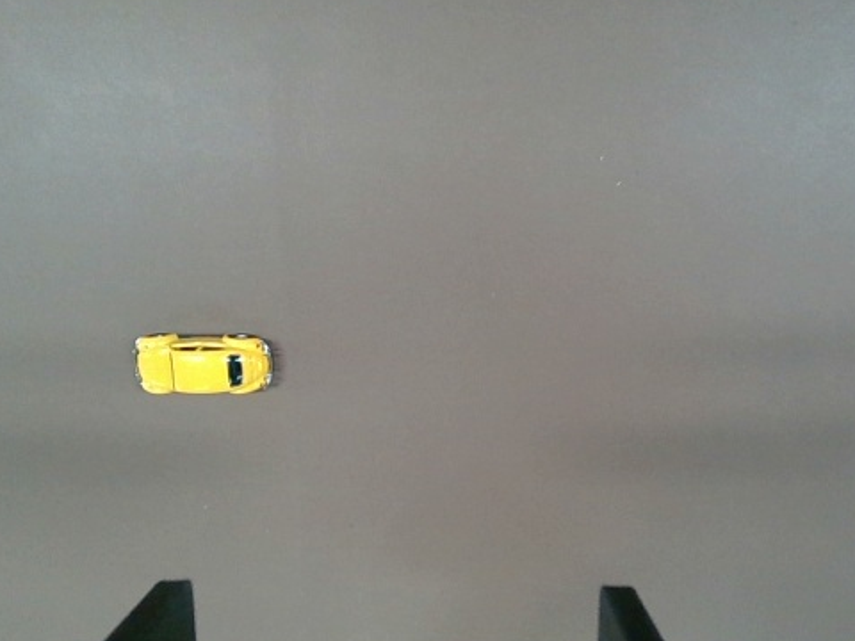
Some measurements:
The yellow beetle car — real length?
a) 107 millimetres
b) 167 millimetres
a) 107 millimetres
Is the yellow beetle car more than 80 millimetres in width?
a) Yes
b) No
b) No
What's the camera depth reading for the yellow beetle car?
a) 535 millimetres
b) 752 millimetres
a) 535 millimetres
